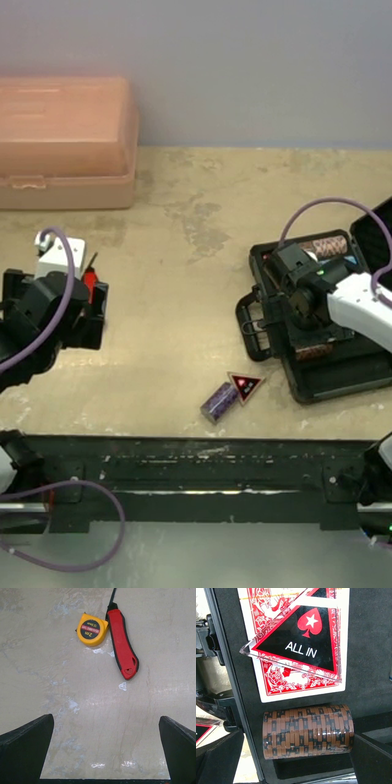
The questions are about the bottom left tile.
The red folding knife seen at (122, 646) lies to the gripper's right.
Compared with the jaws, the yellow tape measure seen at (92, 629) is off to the left.
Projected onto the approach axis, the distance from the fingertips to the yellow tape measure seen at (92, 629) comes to 24.2 cm.
